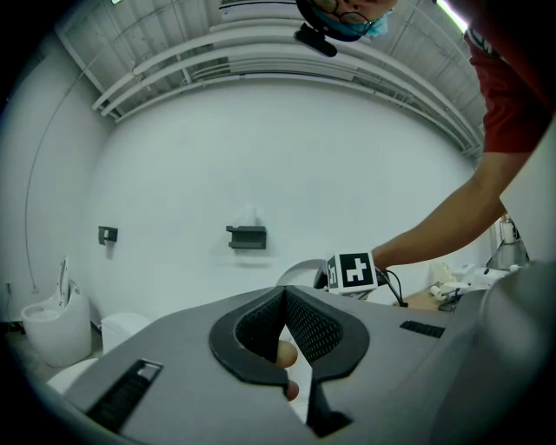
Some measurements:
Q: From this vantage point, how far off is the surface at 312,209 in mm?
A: 647 millimeters
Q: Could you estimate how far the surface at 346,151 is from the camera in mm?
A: 738 millimeters
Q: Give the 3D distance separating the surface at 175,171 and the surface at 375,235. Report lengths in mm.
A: 1247 millimeters
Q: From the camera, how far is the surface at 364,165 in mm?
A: 723 millimeters
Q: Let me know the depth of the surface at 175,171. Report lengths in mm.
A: 669 millimeters
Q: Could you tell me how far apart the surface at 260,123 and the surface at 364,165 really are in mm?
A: 738 millimeters
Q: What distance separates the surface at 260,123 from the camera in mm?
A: 761 millimeters
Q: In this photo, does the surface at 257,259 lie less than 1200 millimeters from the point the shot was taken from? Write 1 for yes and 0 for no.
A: 1
